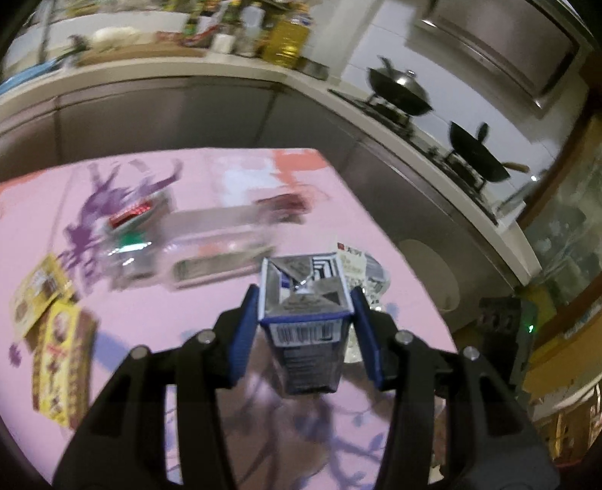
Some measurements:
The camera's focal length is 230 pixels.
Straight-line distance, the spot at 261,181 to the dark blue carton seen at 307,328 (inches)? Answer: The actual distance between the spot at 261,181 and the dark blue carton seen at 307,328 is close to 12.9 in.
Depth estimate for the dark blue carton seen at 307,328, please. [inches] Answer: The dark blue carton seen at 307,328 sits 4.1 in from the camera.
Depth ordering question: the spot at 291,350 in front of the spot at 261,181 relative to the camera? (Y/N) Answer: Y
